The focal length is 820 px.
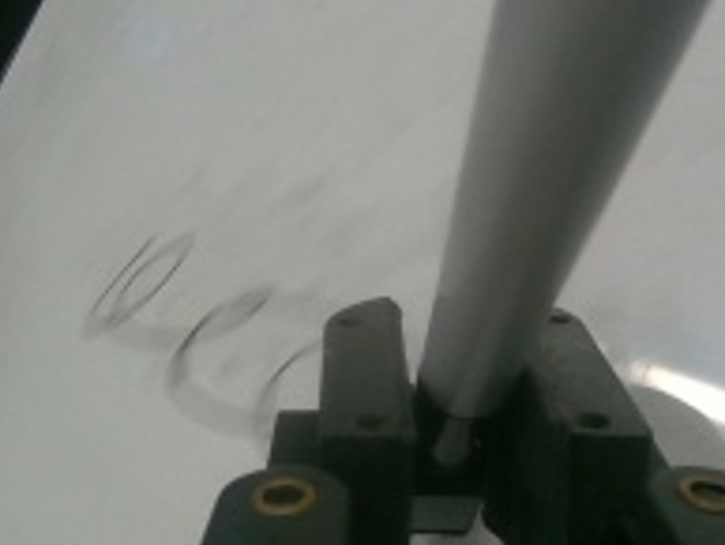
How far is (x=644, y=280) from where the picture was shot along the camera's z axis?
4.58 inches

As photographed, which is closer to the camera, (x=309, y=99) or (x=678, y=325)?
(x=678, y=325)

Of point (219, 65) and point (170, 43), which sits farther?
point (170, 43)

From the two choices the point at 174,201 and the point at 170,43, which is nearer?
the point at 174,201

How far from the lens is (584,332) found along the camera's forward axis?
115 millimetres

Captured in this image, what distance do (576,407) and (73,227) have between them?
18.5cm

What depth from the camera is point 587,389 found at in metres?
0.081

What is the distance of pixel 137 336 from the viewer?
191 millimetres

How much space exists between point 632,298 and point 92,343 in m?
0.137

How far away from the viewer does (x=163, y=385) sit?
17.8 centimetres

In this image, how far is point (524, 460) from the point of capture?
83mm

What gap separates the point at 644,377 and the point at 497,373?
0.039 m

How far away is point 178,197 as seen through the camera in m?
0.201

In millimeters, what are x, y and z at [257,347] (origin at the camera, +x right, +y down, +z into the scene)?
(-21, 15, 163)

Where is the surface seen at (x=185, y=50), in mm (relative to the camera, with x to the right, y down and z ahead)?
(-47, -59, 224)

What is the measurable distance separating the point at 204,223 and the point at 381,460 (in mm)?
124

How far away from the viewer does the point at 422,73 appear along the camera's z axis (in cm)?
16.2

